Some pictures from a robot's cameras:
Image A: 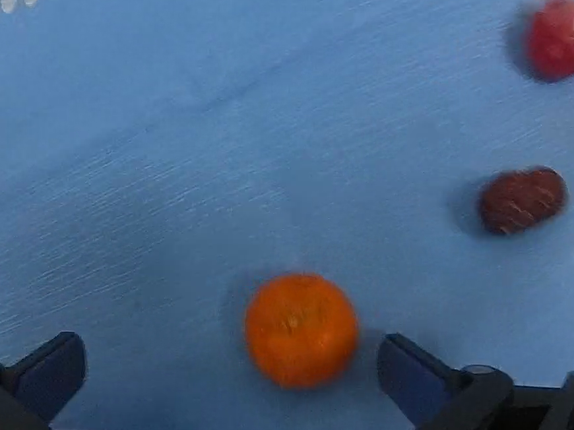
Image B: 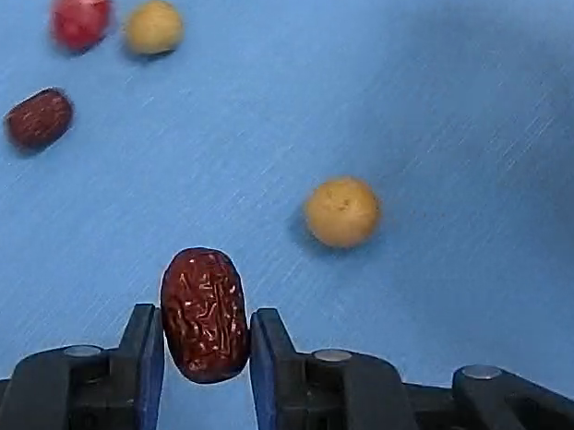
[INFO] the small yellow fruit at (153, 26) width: 2.8 cm
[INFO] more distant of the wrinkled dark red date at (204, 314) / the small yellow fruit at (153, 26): the small yellow fruit
